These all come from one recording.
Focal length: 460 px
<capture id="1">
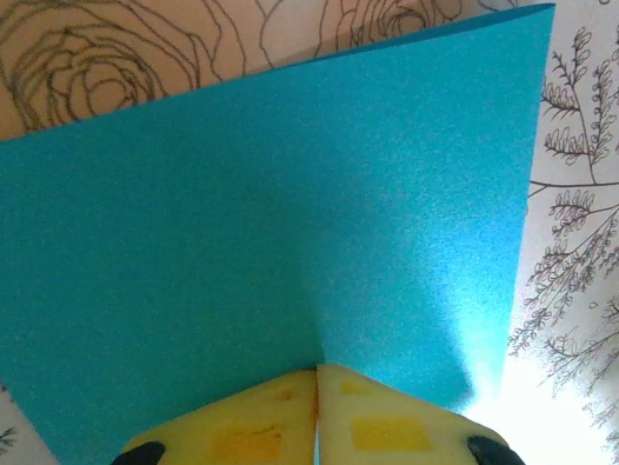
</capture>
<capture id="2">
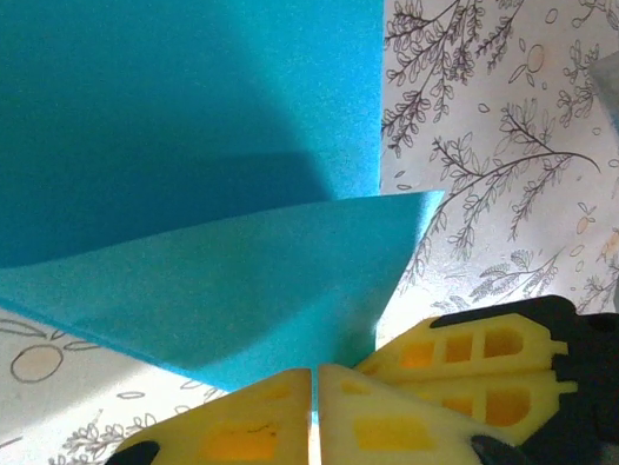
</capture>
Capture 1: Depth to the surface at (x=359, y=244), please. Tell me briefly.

About 8.1 cm from the camera.

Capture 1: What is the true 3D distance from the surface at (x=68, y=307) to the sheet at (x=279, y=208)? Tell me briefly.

Around 3.2 cm, point to point.

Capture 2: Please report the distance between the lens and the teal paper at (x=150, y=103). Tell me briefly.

Roughly 8.2 cm from the viewpoint.

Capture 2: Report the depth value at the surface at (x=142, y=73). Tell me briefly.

Roughly 8.0 cm from the viewpoint.

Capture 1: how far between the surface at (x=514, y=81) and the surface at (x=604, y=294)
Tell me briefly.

~10.3 cm

